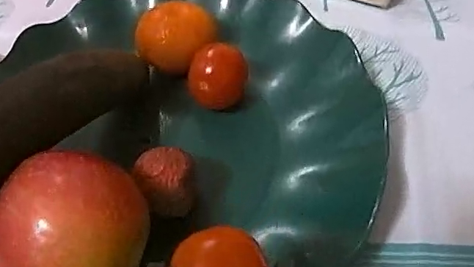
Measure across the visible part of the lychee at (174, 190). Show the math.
Real span ≈ 3.3 cm
Endpoints: (152, 148), (188, 215)
Span in the image = √((188 − 152)² + (215 − 148)²) = 76 px
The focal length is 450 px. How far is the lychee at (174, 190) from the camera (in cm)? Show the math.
Distance from the camera = focal length × real span ÷ span in the image = 450 × 3.3 ÷ 76 = 19.5 cm
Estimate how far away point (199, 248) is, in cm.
11.6
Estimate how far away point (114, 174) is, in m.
0.152
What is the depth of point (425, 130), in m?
0.218
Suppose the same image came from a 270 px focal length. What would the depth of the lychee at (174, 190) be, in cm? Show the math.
Distance from the camera = focal length × real span ÷ span in the image = 270 × 3.3 ÷ 76 = 11.7 cm
